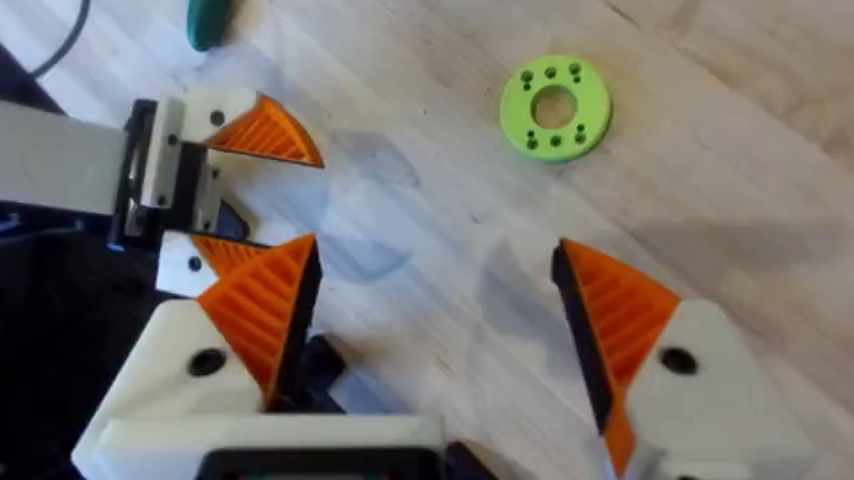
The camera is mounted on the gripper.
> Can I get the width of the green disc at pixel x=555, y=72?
89mm.
